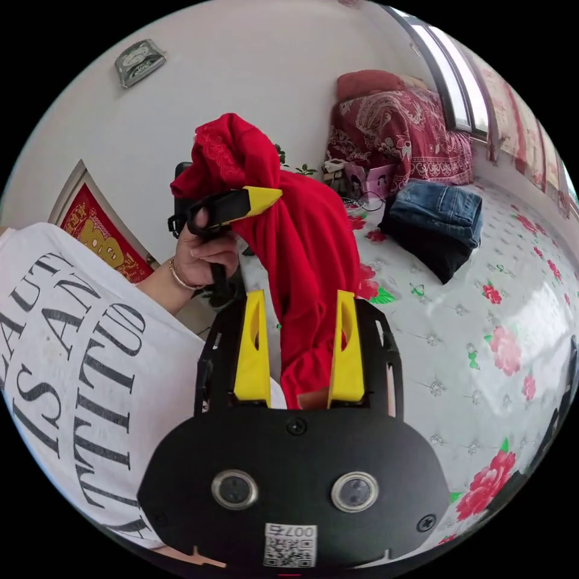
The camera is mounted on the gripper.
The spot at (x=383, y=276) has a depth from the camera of 51.3 cm.
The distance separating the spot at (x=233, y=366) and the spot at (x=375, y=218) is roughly 90.2 cm.
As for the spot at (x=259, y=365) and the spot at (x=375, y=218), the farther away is the spot at (x=375, y=218).
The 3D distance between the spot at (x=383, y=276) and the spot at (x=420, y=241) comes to 19.8 cm.
